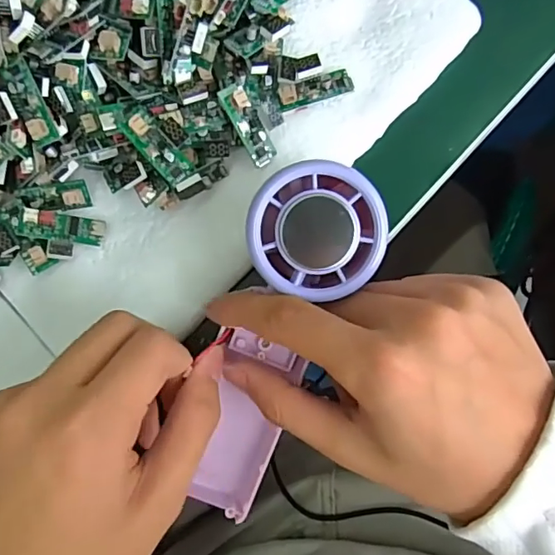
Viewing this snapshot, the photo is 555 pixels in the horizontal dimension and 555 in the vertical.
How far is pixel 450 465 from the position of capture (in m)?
0.18

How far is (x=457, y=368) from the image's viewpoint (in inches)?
7.02

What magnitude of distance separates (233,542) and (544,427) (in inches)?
10.58

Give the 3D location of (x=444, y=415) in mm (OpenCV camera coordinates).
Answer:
(56, 47, 176)

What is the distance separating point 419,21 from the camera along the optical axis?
25.6cm

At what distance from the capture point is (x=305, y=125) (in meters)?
0.26

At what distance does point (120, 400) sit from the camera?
0.18 m

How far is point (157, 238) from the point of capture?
261 mm

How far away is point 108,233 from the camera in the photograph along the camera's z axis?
0.868 ft

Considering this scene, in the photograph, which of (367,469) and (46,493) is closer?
(46,493)

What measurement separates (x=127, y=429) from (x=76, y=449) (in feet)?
0.07

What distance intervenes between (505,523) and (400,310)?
8.2 cm

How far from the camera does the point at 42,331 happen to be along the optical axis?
10.43 inches

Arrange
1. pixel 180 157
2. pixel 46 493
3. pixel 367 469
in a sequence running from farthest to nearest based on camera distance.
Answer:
pixel 180 157 → pixel 367 469 → pixel 46 493

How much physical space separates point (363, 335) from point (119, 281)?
0.452ft

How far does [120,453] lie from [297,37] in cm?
21.3

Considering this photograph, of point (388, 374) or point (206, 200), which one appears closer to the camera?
point (388, 374)

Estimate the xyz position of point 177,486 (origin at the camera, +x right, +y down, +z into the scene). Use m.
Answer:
(-0.038, 0.079, 0.197)

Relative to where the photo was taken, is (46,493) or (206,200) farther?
(206,200)

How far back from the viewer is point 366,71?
25.9 centimetres

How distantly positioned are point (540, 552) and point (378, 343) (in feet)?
0.31

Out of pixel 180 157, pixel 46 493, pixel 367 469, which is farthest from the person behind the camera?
pixel 180 157

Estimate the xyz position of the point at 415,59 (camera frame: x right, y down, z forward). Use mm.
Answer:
(68, -108, 256)
